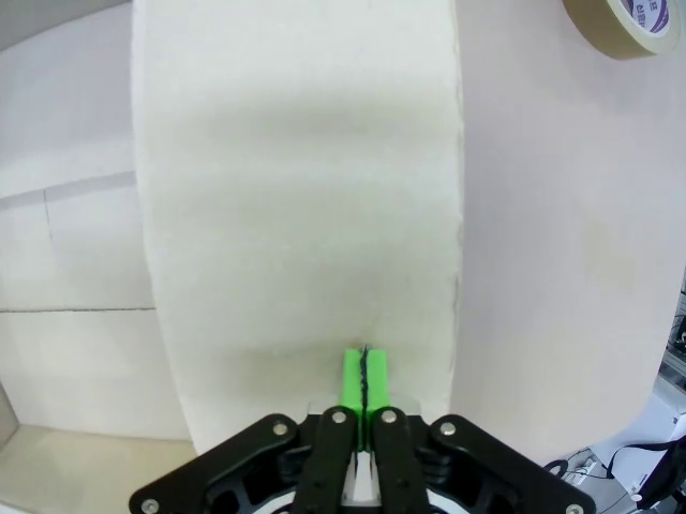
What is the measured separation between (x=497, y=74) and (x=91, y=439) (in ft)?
1.470

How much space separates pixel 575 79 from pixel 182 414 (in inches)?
16.32

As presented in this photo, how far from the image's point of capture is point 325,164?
131 millimetres

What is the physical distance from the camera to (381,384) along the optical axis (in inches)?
5.03

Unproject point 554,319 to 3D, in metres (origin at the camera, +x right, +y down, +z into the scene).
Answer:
(0.181, 0.045, 0.292)

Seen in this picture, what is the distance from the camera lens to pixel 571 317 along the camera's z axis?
294 millimetres

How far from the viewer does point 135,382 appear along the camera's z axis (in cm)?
26.6

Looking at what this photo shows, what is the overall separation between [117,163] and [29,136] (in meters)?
0.087

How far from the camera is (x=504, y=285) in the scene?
277 millimetres

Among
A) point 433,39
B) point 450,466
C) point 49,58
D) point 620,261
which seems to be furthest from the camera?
point 620,261

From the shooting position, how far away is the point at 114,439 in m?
0.274

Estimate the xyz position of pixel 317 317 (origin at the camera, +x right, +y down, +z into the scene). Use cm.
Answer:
(-1.0, 2.0, 14.8)

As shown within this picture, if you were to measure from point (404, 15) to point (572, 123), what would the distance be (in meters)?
0.204

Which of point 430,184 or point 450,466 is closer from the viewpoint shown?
point 450,466

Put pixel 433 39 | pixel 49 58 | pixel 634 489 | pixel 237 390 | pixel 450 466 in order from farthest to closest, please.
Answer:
pixel 634 489, pixel 49 58, pixel 237 390, pixel 433 39, pixel 450 466

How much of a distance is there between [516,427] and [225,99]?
14.24 inches

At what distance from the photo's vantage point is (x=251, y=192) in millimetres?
132

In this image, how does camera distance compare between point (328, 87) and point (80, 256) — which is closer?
point (328, 87)

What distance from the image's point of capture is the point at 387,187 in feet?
0.443

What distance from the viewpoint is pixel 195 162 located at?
5.04 inches

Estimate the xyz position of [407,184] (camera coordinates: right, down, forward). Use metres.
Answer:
(0.023, -0.030, 0.135)

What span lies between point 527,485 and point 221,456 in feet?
0.264

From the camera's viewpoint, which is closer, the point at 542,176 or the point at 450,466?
the point at 450,466
